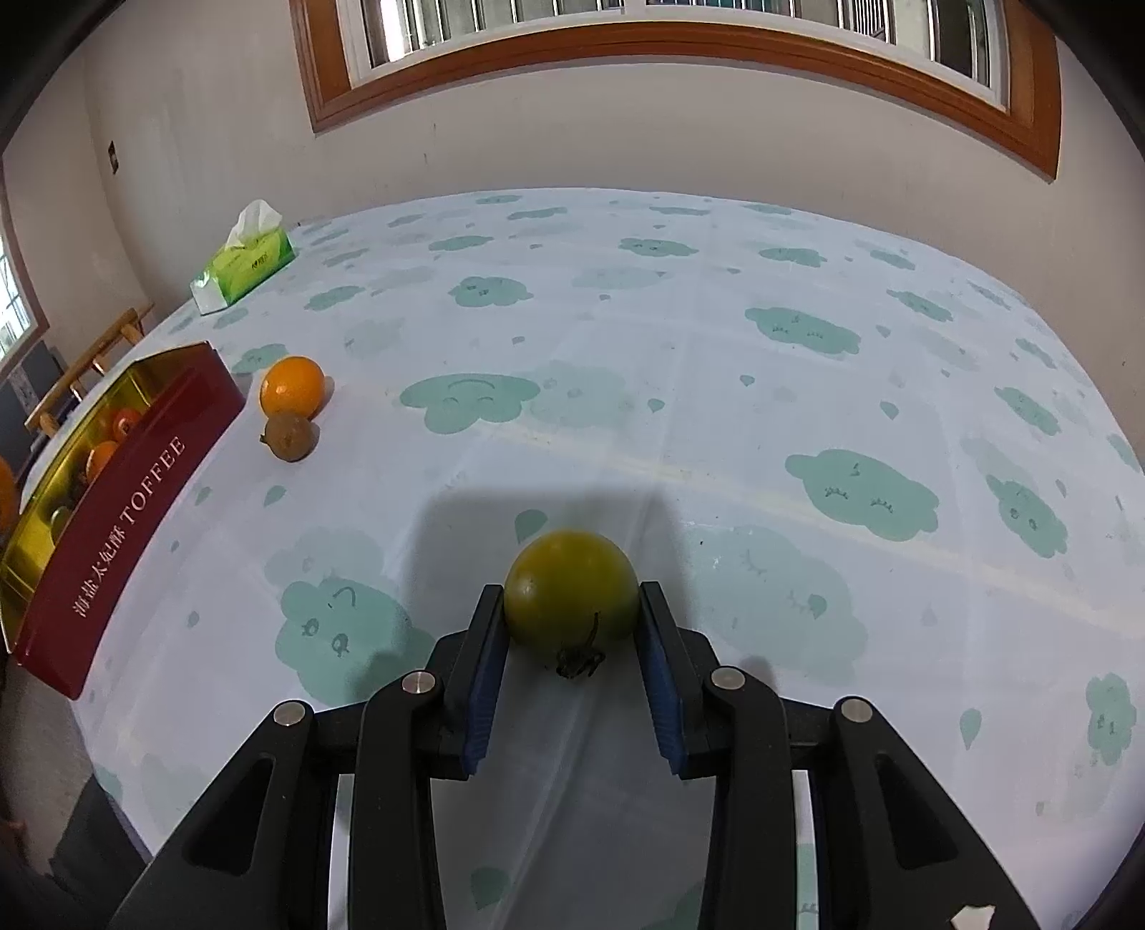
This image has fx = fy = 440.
Question: If the photo were flipped vertically, which side would the brown fruit at (292,437) be on, left or right?
Answer: Left.

Question: If the robot grabbed the brown fruit at (292,437) when it meant to grab the green tomato at (570,586), did it err to the right or left?
Answer: Left.

Question: If a background remover erased everything farther away than the nearer of the brown fruit at (292,437) and the green tomato at (570,586), would the brown fruit at (292,437) survive?
Answer: No.

Question: If a flash went off at the camera, which object would its light reach first, the green tomato at (570,586) or the brown fruit at (292,437)?
Answer: The green tomato.

